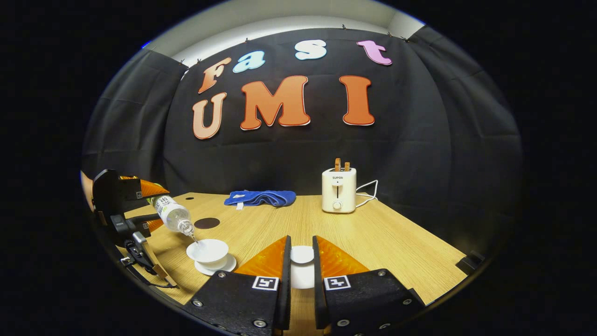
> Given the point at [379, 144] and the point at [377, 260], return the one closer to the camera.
the point at [377, 260]
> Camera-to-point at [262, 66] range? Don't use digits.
six hundred twenty-four millimetres
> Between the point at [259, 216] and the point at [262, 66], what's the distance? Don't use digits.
eight hundred eighty-eight millimetres
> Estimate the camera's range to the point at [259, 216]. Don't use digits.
five hundred fifteen millimetres
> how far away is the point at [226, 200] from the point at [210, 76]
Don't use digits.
nine hundred seventy-two millimetres
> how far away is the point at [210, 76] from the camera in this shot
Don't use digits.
six hundred eighty-six millimetres
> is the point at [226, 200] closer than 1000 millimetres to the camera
yep
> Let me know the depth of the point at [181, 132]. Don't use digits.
seven hundred seventy-four millimetres
